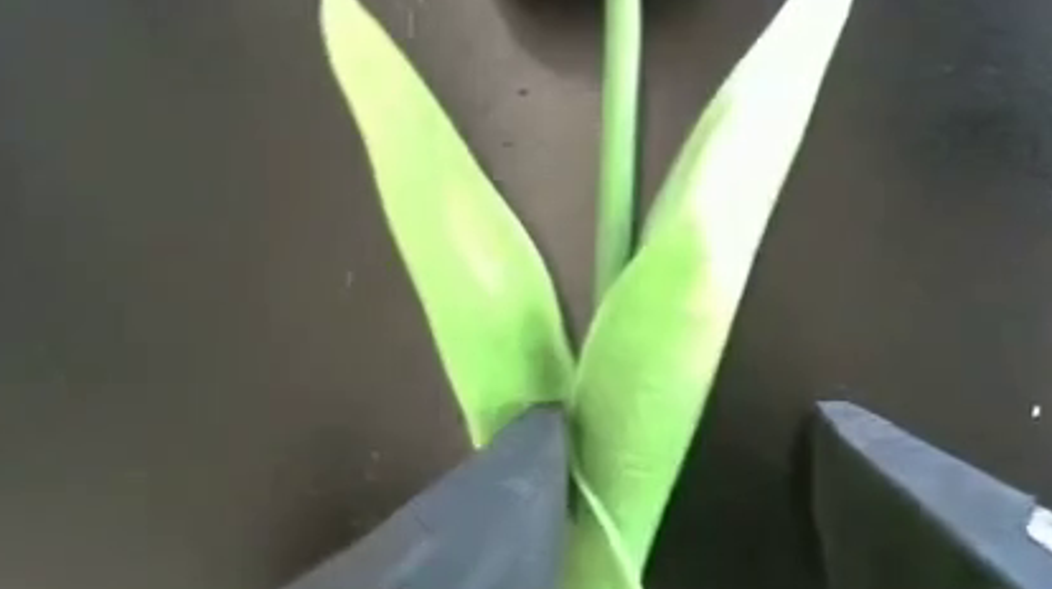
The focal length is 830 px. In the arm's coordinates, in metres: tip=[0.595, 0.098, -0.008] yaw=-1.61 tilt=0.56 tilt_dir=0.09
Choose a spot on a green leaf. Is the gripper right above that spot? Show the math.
Green leaf: at (613, 440)
Where the gripper would land: (710, 443)
Gap right in the image ≈ -0.011 m
Gap up in the image ≈ 0.000 m
Image right, in the arm's axes = (cos(yaw), sin(yaw)) = (cos(-1.61), sin(-1.61)) = (-0.039, -0.999)
Image up, in the arm's axes = (-sin(yaw), cos(yaw)) = (0.999, -0.039)
Move = gap right · image right + gap up · image up = -0.011 · (-0.039, -0.999) + 0.000 · (0.999, -0.039) = (0.000, 0.011) m
New position = tip + move = (0.595, 0.098) + (0.000, 0.011) = (0.595, 0.109) m
Distance to move = √(0.000² + 0.011²) = 0.011 m
Lined up (within 0.02 m)? 0.011 < 0.02, so yes
